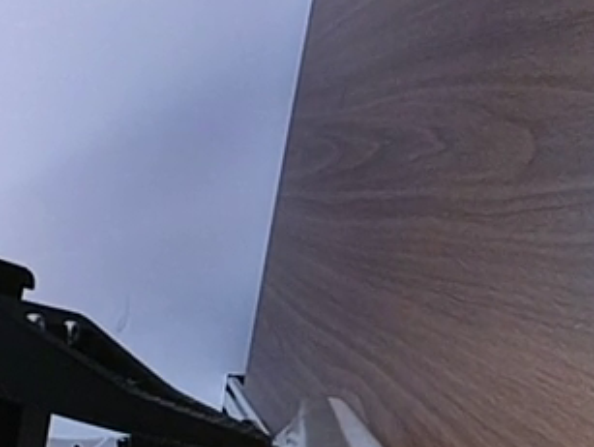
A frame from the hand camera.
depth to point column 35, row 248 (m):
0.710
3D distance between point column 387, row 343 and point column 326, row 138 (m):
0.243
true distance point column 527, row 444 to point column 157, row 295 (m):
0.552
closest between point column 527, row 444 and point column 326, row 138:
point column 527, row 444
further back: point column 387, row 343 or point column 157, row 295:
point column 157, row 295
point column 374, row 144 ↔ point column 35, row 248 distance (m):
0.429
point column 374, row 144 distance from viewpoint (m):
0.489
